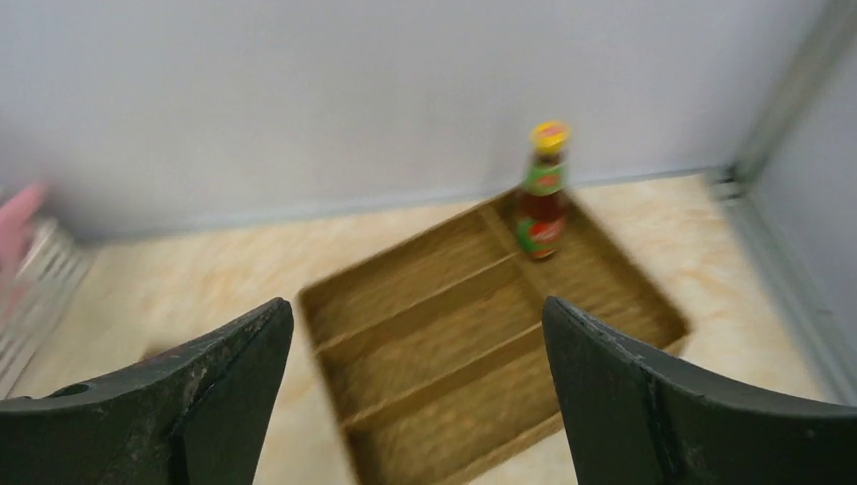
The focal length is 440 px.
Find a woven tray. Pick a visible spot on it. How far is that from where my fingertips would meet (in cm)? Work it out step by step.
Where the fingertips would meet: pixel (417, 306), depth ~ 14.9 cm
Woven tray: pixel (445, 354), depth ~ 49.7 cm
Ahead = object depth - fingertip depth = 49.7 - 14.9 = 34.8 cm
Right of the fingertips ~ 2.2 cm
Down from the fingertips ~ 10.3 cm
Total distance = sqrt(ahead**2 + right**2 + down**2) = sqrt(34.8**2 + 2.2**2 + 10.3**2) = 36.4 cm
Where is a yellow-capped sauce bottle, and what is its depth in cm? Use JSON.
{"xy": [543, 192], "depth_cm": 44.7}
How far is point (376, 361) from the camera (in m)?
0.504
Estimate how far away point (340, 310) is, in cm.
54.7
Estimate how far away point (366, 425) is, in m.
0.434
